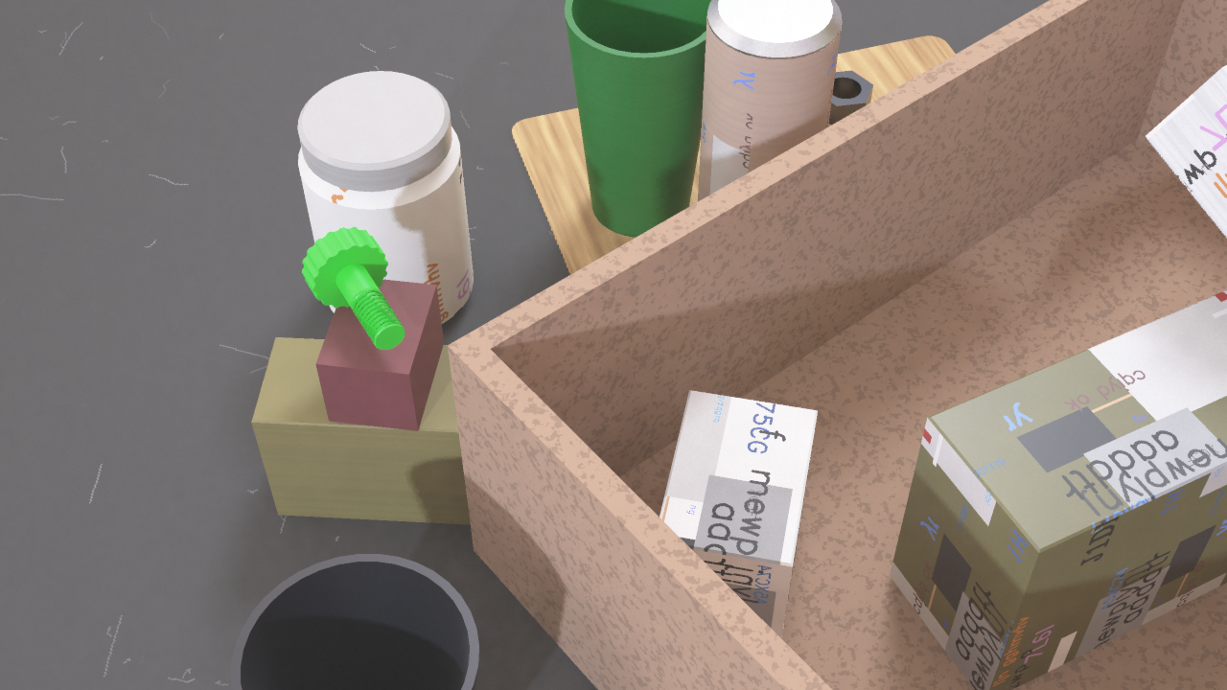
Distance of pixel [1086, 459] from the lens in cm? Number only.
49.7

What's the distance to pixel [1033, 624] from the camera position in cm? Number only.
51.4

how far behind the box at pixel [742, 494], depth-wise, is pixel [894, 466] in cm? Number only.
8.5

What's the as-the-crow-flies distance from the block at pixel [377, 373] to the bolt at pixel [354, 282] in cm? Number only.
3.3

Find the distance between the jar at pixel [390, 177] and the camera. Give it in cm. Number only.
59.8

How far into the scene is the bolt at pixel [354, 282], counting from the camera in cm? Number only.
53.7

